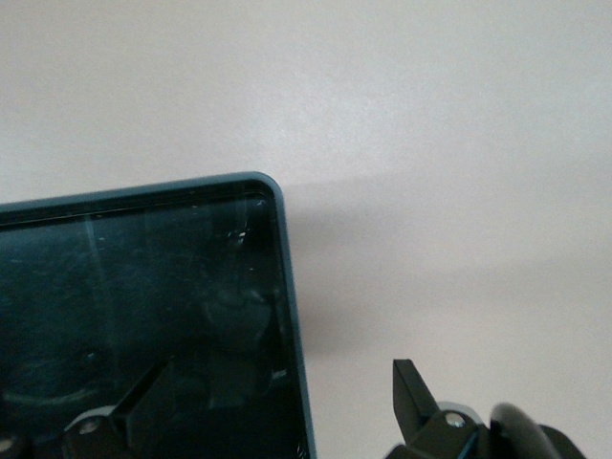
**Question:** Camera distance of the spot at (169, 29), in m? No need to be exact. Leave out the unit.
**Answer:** 0.26

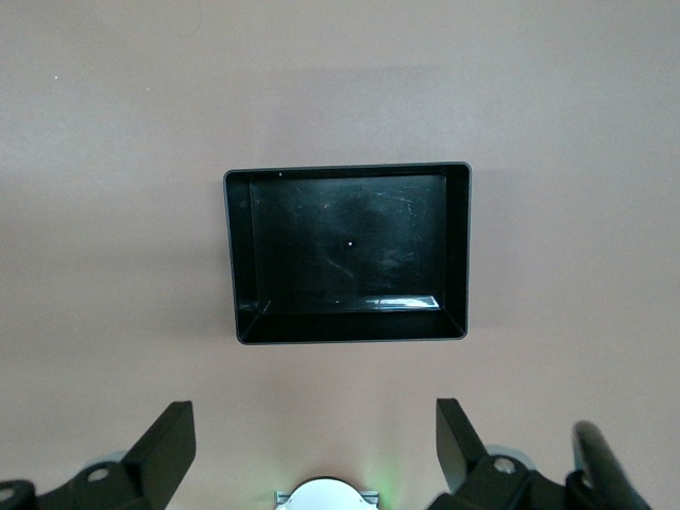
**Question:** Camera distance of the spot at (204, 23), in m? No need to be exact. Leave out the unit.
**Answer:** 0.59

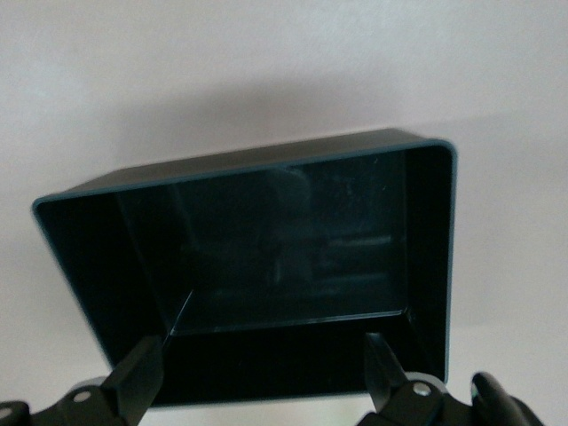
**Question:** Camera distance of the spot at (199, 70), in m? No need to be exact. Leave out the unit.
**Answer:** 0.31

